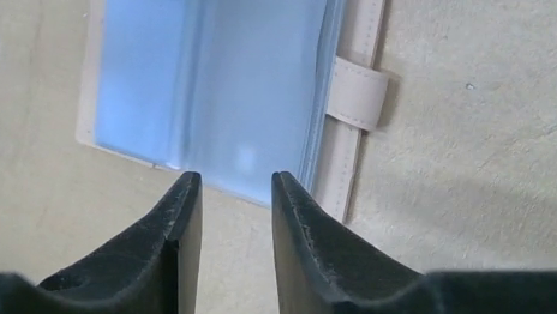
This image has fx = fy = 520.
Looking through the camera, the spot at pixel (76, 272) is about 76 millimetres away.
The spot at pixel (7, 88) is at a depth of 321 millimetres.
Measured from the camera, the spot at pixel (415, 233) is 197 millimetres away.
